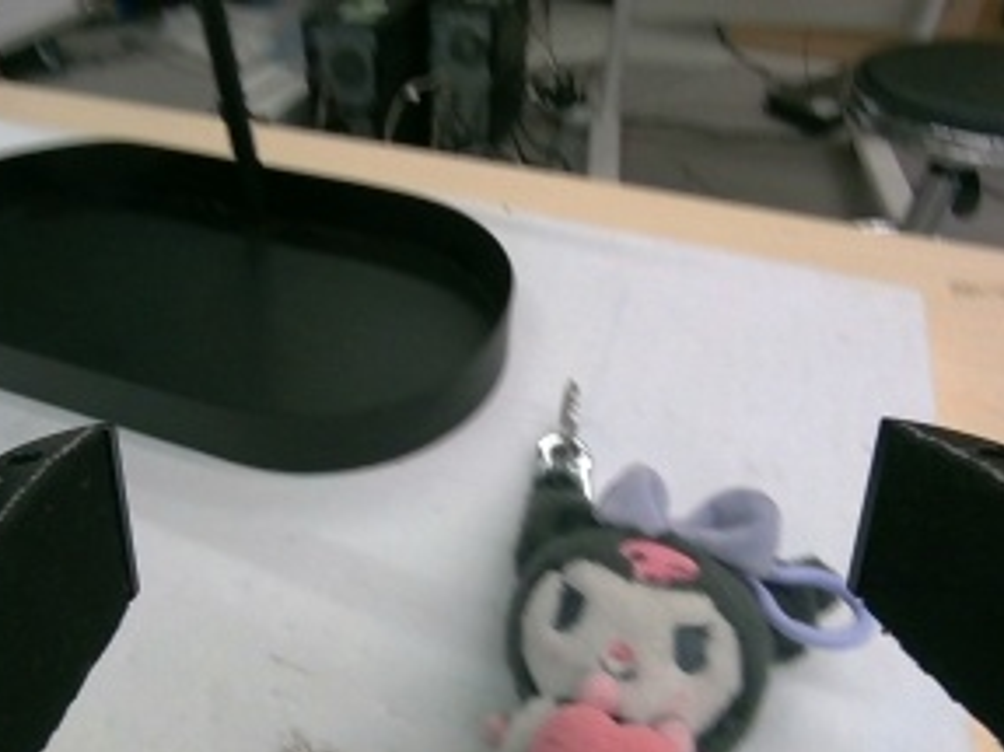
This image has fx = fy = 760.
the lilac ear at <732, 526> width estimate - 2.2 cm
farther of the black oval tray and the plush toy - The black oval tray
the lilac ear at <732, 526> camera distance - 19.9 cm
